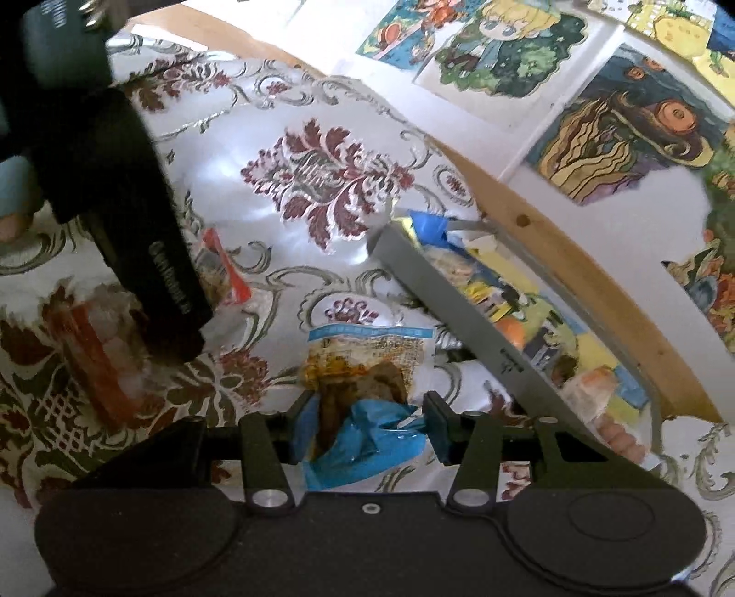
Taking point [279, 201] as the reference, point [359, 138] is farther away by eighty millimetres.
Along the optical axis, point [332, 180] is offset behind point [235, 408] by one hundred fifty-three millimetres.
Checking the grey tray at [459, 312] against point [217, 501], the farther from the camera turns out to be the grey tray at [459, 312].
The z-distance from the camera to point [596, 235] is four hundred fifty-one millimetres.
